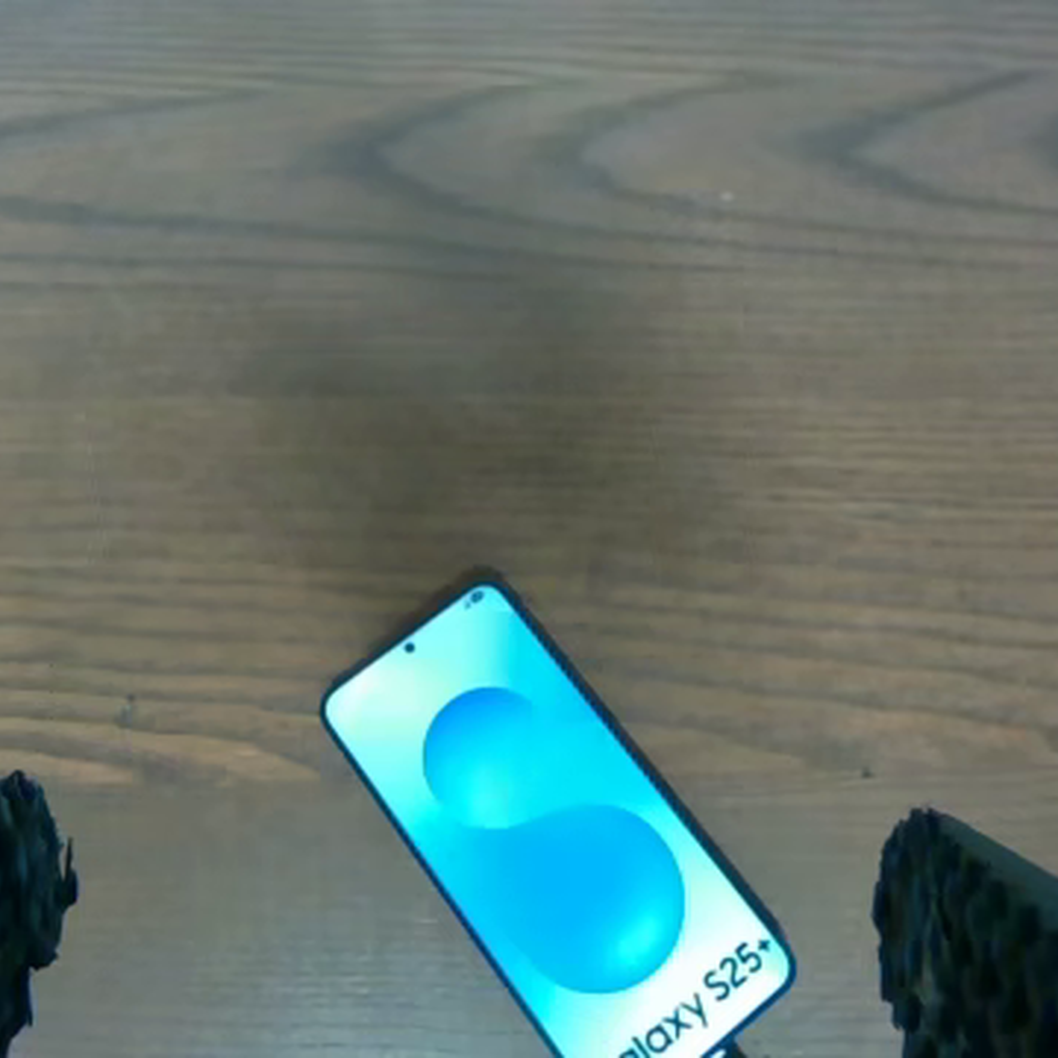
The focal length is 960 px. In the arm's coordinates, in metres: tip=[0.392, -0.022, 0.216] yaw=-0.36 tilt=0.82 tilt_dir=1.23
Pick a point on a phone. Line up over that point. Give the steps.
Phone: at (621, 927)
Where the gripper would land: (478, 884)
Error right in the picture ~ 0.044 m
Error up in the picture ~ -0.011 m
Picture right, in the arm's axes = (cos(yaw), sin(yaw)) = (cos(-0.36), sin(-0.36)) = (0.936, -0.352)
Picture up, in the arm's axes = (-sin(yaw), cos(yaw)) = (0.352, 0.936)
Move = error right * picture right + error up * picture up = 0.044 * (0.936, -0.352) + (-0.011) * (0.352, 0.936) = (0.037, -0.026) m
Target = tip + move = (0.392, -0.022) + (0.037, -0.026) = (0.429, -0.048) m
Length of the move = sqrt(0.037**2 + (-0.026)**2) = 0.045 m
Lined up to begin with (within 0.02 m)? 0.045 >= 0.02, so no
